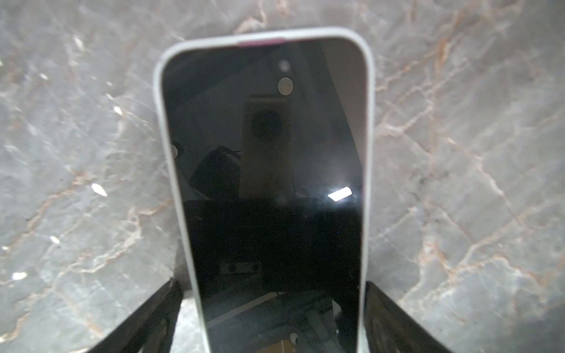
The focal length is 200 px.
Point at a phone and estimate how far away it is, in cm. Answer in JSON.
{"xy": [263, 101], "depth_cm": 7.8}
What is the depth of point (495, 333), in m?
0.107
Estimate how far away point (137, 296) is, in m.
0.096
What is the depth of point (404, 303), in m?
0.101
